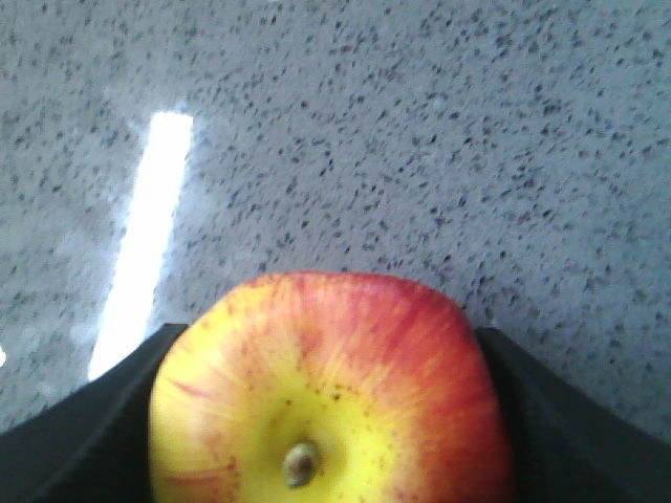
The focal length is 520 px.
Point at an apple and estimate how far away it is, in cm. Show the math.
Position in the image: (322, 387)
Opposite edges: (154, 387), (492, 387)
Apparent size = 492 - 154 = 338 px
True size ≈ 6.2 cm
Depth = focal length * true size / apparent size = 520 * 6.2 / 338 = 9.5 cm
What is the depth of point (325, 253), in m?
0.157
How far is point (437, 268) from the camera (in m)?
0.152
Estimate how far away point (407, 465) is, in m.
0.089
